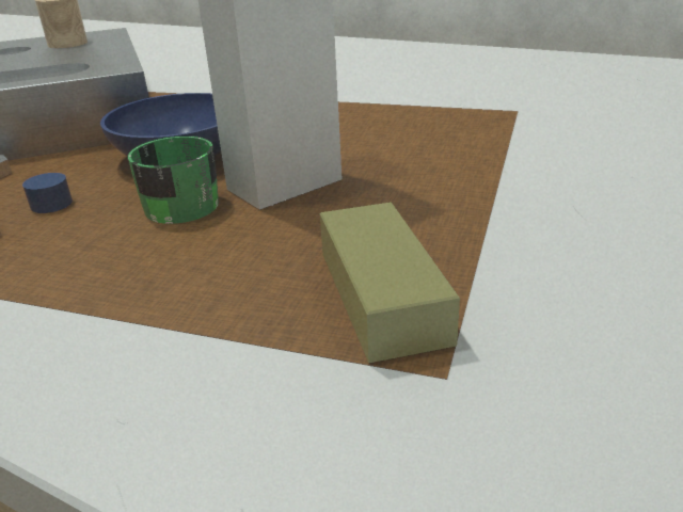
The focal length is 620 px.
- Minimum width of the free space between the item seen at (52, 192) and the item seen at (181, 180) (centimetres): 4.8 cm
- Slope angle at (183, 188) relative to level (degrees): 87°
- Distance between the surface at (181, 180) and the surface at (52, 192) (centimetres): 8.8 cm
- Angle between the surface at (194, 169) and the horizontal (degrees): 89°
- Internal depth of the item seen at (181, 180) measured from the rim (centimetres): 3.1 cm
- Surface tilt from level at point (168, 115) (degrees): 57°
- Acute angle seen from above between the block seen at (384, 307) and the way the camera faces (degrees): 12°
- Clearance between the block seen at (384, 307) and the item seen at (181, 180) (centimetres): 8.4 cm
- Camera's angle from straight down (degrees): 59°
